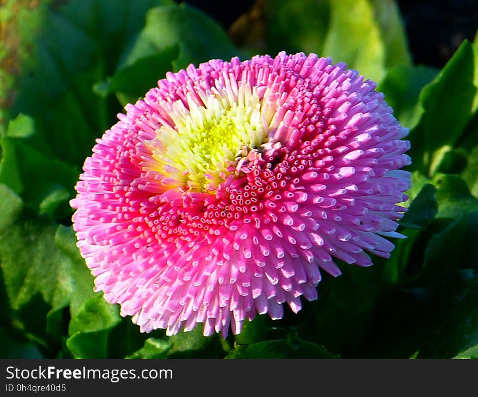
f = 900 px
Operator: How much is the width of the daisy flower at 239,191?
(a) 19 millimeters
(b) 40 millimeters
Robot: (b)
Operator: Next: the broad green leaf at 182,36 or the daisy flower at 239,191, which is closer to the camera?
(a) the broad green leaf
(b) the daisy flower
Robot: (b)
